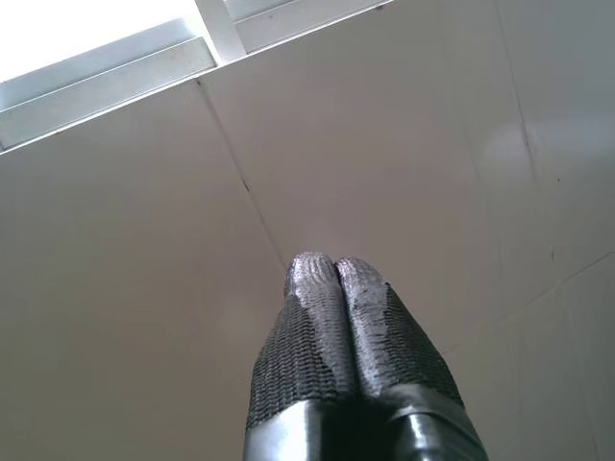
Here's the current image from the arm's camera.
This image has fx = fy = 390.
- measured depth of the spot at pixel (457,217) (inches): 9.7
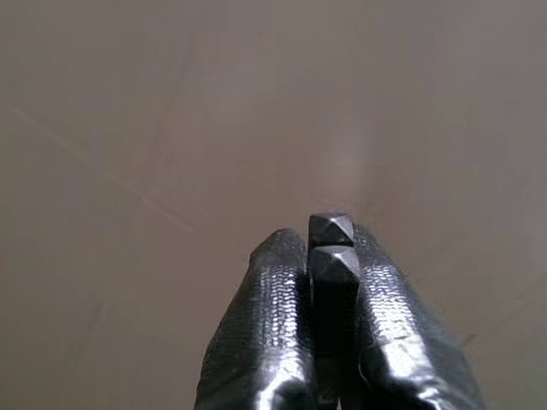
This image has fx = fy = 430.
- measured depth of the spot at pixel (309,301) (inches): 2.7
